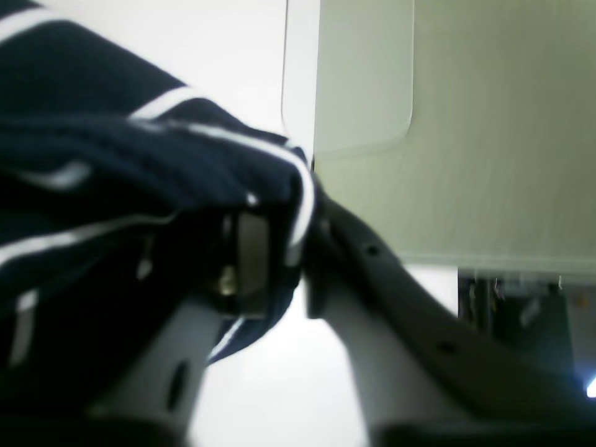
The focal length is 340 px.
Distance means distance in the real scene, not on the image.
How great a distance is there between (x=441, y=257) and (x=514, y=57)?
158 millimetres

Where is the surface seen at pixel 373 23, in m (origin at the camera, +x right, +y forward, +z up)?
(0.067, 0.311, 0.180)

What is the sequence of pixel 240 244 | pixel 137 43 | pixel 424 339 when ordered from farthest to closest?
pixel 137 43 → pixel 240 244 → pixel 424 339

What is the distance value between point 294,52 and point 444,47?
0.130 meters

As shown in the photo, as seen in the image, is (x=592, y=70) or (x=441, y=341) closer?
(x=441, y=341)

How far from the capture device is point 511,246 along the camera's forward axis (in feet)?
0.867

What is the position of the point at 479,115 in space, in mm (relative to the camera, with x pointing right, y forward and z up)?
(140, 271, 83)

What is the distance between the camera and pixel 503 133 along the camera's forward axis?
26.4 cm

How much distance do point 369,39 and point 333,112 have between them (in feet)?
0.229

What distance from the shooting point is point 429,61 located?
28.8 cm

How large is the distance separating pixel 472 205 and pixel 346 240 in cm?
23.0

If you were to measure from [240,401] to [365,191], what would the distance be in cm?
21.0

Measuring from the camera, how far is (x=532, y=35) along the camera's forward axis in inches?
9.82

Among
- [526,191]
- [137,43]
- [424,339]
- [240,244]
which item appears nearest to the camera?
[424,339]

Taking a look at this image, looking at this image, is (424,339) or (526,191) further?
(526,191)

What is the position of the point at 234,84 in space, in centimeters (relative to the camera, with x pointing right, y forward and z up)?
(-4.9, 25.5, 10.5)

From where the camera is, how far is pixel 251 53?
0.896 feet

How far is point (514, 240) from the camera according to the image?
0.263 m

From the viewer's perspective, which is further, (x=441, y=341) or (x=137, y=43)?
(x=137, y=43)

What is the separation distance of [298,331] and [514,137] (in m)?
0.239

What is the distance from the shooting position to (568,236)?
0.810 feet

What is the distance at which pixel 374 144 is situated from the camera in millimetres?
320

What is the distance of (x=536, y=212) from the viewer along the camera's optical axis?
0.839 feet
